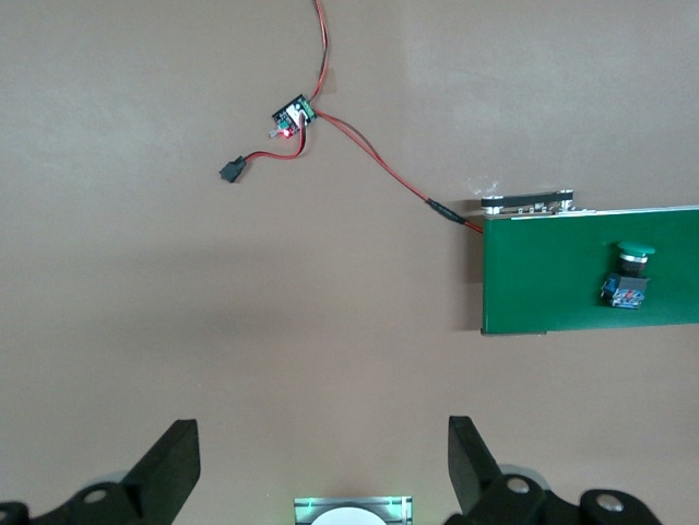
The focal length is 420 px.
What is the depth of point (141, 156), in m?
0.573
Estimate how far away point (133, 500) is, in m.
0.109
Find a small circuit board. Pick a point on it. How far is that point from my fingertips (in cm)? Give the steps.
Where the fingertips would meet: pixel (326, 427), depth ≈ 16.4 cm
Small circuit board: pixel (287, 119), depth ≈ 54.8 cm
Forward = object depth - fingertip depth = 54.8 - 16.4 = 38.4 cm
Right of the fingertips ≈ -7.4 cm
Down from the fingertips ≈ -25.4 cm
Distance = sqrt(forward^2 + right^2 + down^2) = sqrt(38.4^2 + (-7.4)^2 + (-25.4)^2) = 46.6 cm
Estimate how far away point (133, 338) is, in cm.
63.8
